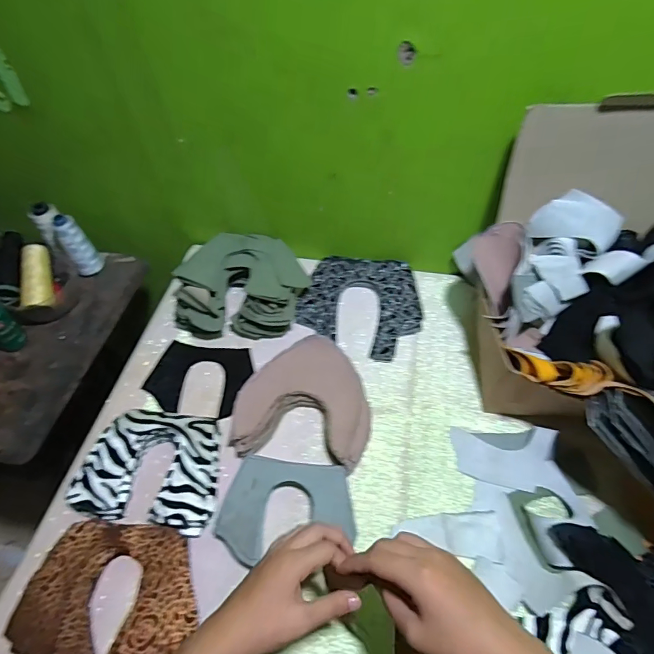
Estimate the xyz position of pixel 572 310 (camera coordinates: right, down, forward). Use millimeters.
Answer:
(311, -21, 551)

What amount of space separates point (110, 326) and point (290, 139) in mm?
420

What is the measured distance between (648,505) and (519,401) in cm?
16.5

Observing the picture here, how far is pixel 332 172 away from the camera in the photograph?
60.9 centimetres

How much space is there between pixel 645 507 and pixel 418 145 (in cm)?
50.4

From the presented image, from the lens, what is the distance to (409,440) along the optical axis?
22.25 inches

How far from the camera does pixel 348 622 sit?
0.45m

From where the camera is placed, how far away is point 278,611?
0.34 m

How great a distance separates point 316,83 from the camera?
52.3cm

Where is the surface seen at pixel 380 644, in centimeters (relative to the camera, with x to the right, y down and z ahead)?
(5.5, 32.2, 44.1)

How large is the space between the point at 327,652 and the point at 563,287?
1.591 ft

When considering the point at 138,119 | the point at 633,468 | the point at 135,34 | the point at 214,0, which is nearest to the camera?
the point at 633,468

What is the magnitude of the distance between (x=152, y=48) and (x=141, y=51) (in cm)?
1.8

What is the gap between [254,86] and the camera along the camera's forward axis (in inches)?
21.50

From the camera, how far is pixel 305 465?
538 mm

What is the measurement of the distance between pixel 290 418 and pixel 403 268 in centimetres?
30.9

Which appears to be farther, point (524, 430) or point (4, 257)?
point (4, 257)

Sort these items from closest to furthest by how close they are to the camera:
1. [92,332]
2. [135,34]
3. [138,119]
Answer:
[135,34] < [138,119] < [92,332]

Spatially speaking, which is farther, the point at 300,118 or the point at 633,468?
the point at 300,118

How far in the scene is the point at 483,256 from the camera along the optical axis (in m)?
0.57

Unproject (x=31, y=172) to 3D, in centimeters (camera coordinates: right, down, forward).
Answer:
(-49.9, -26.1, 73.5)

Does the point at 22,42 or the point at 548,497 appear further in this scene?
the point at 22,42

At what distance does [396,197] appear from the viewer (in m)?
0.64
